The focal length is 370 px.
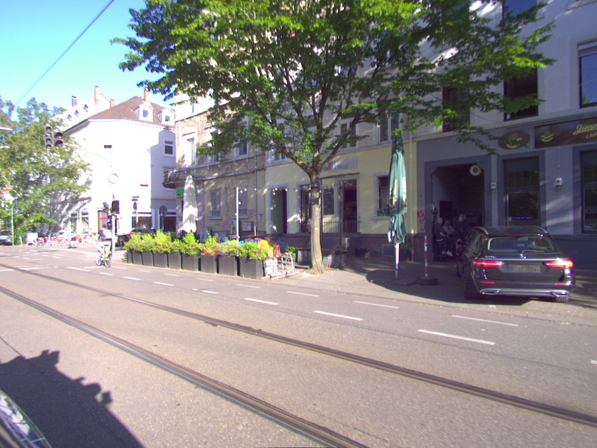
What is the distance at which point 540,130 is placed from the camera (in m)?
11.9

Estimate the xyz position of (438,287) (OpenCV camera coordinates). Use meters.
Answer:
(3.38, 1.48, 8.91)

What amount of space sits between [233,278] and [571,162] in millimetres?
10952

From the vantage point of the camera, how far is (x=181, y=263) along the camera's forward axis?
1423 cm

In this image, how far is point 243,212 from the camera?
21.9m

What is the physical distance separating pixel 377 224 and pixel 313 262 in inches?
142

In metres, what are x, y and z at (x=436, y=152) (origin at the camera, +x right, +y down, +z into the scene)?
(5.28, -2.66, 14.12)

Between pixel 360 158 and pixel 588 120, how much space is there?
8023 millimetres

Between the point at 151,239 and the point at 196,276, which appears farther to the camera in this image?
the point at 151,239

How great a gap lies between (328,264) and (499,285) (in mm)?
6689

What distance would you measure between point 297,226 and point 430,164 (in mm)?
7296

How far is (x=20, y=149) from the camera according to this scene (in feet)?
105

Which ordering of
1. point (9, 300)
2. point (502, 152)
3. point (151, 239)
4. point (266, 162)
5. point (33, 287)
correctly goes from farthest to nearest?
point (266, 162), point (151, 239), point (502, 152), point (33, 287), point (9, 300)

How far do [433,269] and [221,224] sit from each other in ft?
47.6

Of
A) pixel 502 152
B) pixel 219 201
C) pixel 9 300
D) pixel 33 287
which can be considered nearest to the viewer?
pixel 9 300

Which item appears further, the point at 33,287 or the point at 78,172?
the point at 78,172

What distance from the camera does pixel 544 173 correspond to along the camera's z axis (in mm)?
11799

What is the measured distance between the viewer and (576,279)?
20.6 feet

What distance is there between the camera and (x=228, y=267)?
1211cm

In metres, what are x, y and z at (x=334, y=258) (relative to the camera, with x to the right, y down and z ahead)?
(1.23, 1.14, 12.64)

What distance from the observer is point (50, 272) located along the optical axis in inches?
524

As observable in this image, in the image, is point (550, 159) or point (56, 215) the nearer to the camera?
point (550, 159)

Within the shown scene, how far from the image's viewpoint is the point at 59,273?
42.4 feet
